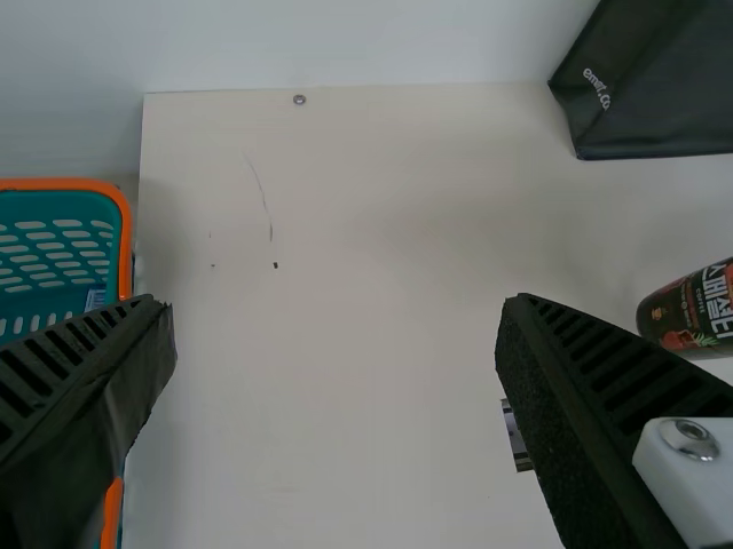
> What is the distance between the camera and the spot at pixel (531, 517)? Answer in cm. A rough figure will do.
It's about 36 cm away.
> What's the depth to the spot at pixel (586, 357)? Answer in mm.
Somewhere near 87 mm.
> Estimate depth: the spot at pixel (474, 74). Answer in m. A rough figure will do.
Somewhere near 0.55 m.
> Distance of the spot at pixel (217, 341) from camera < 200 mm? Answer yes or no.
no
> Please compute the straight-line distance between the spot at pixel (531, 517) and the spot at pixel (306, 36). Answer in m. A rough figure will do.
Around 0.50 m.
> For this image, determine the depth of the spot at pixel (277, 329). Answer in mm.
Approximately 402 mm.
